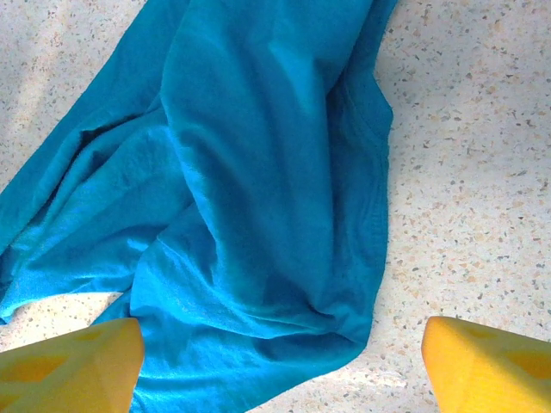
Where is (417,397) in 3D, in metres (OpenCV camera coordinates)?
(0.082, 0.108, 0.193)

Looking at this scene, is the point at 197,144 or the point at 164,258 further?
the point at 164,258

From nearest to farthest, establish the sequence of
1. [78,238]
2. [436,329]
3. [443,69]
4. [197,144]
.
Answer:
[436,329], [197,144], [443,69], [78,238]

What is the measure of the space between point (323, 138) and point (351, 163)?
2.7cm

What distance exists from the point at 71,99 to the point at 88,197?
0.347ft

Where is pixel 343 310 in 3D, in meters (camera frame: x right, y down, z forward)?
(0.039, 0.059, 0.197)

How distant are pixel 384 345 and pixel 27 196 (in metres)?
0.245

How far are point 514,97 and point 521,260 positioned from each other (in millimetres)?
88

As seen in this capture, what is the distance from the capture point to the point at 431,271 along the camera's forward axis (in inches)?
7.54

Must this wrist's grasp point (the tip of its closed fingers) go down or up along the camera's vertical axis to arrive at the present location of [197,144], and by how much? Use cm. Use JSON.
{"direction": "up", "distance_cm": 6.8}

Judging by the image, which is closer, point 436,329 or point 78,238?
point 436,329

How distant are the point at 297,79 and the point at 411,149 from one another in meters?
0.077

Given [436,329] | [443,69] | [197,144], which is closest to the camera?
[436,329]

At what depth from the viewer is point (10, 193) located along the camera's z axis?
0.729 ft

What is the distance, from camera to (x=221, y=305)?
0.186 metres

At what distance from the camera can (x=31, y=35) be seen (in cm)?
27.1

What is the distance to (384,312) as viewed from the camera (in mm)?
198

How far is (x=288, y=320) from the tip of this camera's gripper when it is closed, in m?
0.092

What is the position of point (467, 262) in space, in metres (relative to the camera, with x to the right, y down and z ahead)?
(0.107, 0.030, 0.187)

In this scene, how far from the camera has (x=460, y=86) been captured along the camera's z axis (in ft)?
0.617

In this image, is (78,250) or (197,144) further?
(78,250)

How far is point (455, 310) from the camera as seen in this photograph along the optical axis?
0.618 feet

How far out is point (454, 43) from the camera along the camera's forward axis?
0.189 m

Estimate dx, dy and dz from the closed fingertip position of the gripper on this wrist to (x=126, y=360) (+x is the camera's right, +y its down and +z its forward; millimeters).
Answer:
(-40, 4, -7)

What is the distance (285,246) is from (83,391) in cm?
12.6

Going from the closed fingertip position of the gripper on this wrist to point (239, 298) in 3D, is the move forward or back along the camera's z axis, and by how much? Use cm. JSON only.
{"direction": "forward", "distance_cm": 7.9}

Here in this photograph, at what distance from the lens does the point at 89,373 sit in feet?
0.229
